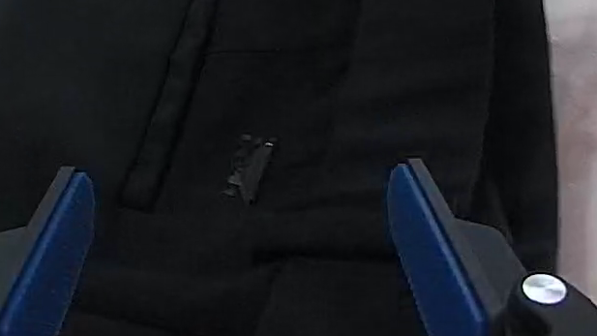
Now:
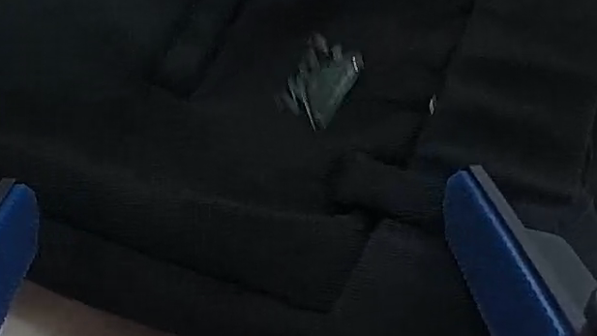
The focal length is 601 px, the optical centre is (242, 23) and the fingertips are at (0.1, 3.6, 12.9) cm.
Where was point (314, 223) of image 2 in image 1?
[243, 276]
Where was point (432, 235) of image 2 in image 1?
[336, 260]
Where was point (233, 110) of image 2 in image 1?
[184, 210]
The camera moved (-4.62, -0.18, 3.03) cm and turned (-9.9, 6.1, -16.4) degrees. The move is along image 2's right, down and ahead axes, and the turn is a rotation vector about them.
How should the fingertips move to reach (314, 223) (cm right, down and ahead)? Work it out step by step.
Match in image 1: (243, 276)
Lens distortion: noticeable, but triangulation still works here
With the camera's turn undone = (243, 276) rotated by (9.9, -6.1, 16.4) degrees = (127, 146)
Disparity in x = 127 − 314 = -187 px
Pixels from centre = 127 − 242 = -115 px
Depth = (focal length × move right − pixels from centre × move ahead) / disparity = (601 × (-4.62) − (-115) × 3.03) / (-187) = (-2776.62 − (-348.45)) / (-187) = -2428.17 / (-187) = 13.0 cm
Right of the camera ≈ 1.6 cm
Down from the camera ≈ 4.5 cm
From the fingertips = (right, down, depth) − fingertips = (1.6, 4.5, 13.0) − (0.1, 3.6, 12.9) = (1.5, 0.9, 0.1) cm
Would closing now pinch that exact spot? yes
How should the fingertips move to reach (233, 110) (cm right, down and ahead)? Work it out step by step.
Match in image 1: (184, 210)
Lens distortion: small
With the camera's turn undone = (184, 210) rotated by (9.9, -6.1, 16.4) degrees = (87, 72)
Disparity in x = 87 − 233 = -146 px
Pixels from centre = 87 − 242 = -155 px
Depth = (focal length × move right − pixels from centre × move ahead) / disparity = (601 × (-4.62) − (-155) × 3.03) / (-146) = (-2776.62 − (-469.65)) / (-146) = -2306.97 / (-146) = 15.8 cm
Right of the camera = (x − centre x) × depth / focal length = (233 − 242) × 15.8 / 601 = -0.2 cm
Down from the camera = (y − centre y) × depth / focal length = (110 − 23) × 15.8 / 601 = 2.3 cm
From the fingertips = (right, down, depth) − fingertips = (-0.2, 2.3, 15.8) − (0.1, 3.6, 12.9) = (-0.3, -1.3, 2.9) cm
Would closing now pinch that exact spot? no
